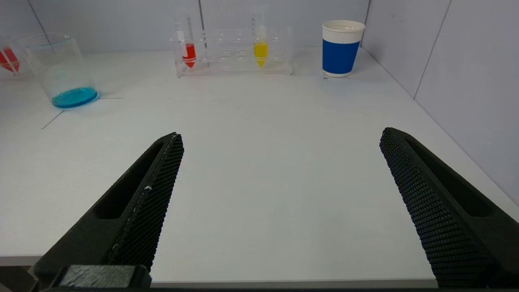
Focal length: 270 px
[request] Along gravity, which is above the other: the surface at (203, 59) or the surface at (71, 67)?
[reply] surface at (71, 67)
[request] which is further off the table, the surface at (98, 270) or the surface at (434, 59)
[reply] surface at (98, 270)
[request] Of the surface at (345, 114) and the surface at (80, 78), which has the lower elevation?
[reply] surface at (345, 114)
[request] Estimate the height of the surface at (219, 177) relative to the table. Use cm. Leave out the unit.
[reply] 0.0
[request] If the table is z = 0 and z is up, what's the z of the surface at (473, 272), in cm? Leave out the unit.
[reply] 14.8
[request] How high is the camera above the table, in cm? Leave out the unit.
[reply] 21.7
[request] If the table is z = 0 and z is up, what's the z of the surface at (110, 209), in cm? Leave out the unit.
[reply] 15.1
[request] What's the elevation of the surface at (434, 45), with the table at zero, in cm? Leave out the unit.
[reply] 9.0
